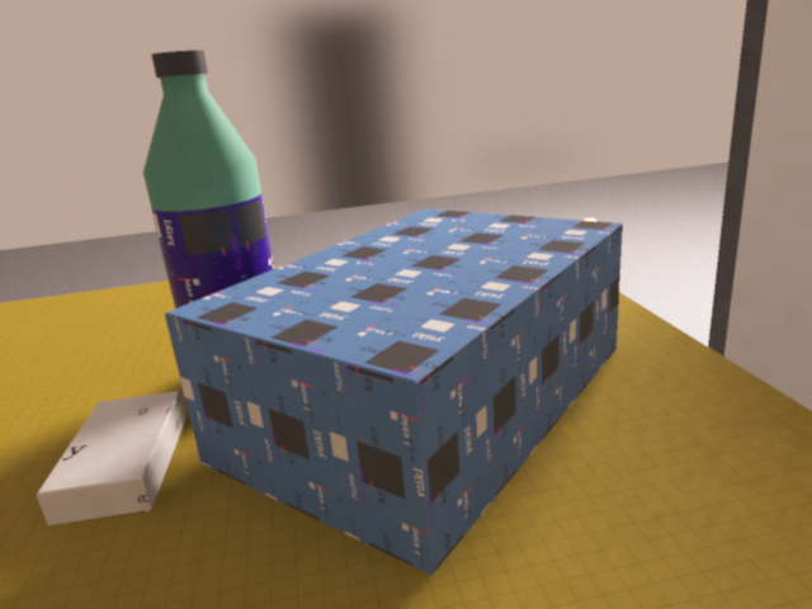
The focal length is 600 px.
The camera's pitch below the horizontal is 21°.
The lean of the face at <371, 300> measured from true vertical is 90°.
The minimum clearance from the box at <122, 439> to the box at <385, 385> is 1.9 cm.
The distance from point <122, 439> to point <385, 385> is 18.7 cm.
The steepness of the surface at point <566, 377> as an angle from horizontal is 90°.
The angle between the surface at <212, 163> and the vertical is 26°.
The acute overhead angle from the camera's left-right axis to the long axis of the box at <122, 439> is 82°.
